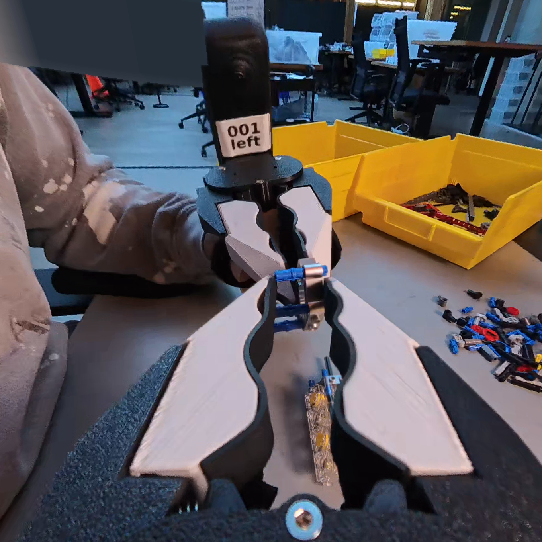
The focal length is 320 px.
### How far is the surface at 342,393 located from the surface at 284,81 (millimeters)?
2757 millimeters.

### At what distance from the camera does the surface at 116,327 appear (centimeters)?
33.2 centimeters.

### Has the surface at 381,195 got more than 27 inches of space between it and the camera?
No.

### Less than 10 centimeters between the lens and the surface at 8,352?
No.

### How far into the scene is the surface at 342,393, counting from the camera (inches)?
2.9 inches.

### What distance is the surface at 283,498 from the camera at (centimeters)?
18.6 centimeters.

